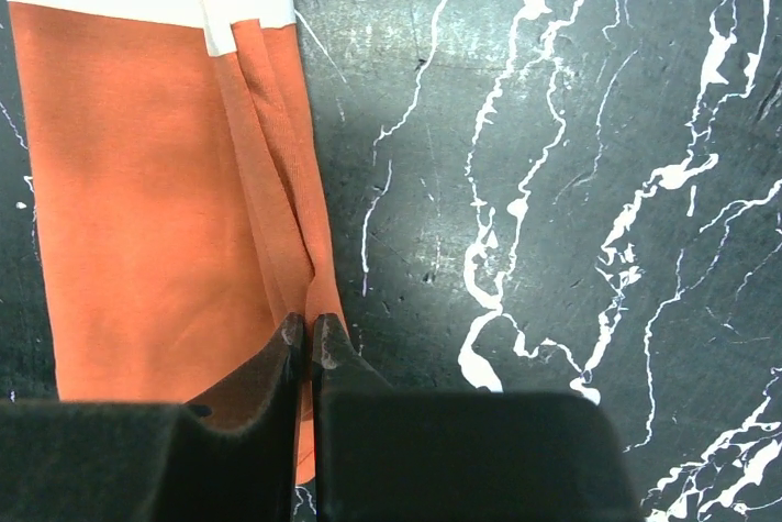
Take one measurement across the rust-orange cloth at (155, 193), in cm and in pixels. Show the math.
Real size ≈ 11.0 cm
Endpoints: (36, 209), (317, 173)
Size in pixels = √((317 − 36)² + (209 − 173)²) = 283 px
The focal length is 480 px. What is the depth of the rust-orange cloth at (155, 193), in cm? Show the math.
Depth = focal length × real size ÷ size in pixels = 480 × 11.0 ÷ 283 = 18.7 cm
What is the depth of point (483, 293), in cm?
19.1
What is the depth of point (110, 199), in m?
0.178
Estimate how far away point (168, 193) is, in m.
0.177
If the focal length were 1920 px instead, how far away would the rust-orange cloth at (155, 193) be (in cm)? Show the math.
Depth = focal length × real size ÷ size in pixels = 1920 × 11.0 ÷ 283 = 74.6 cm
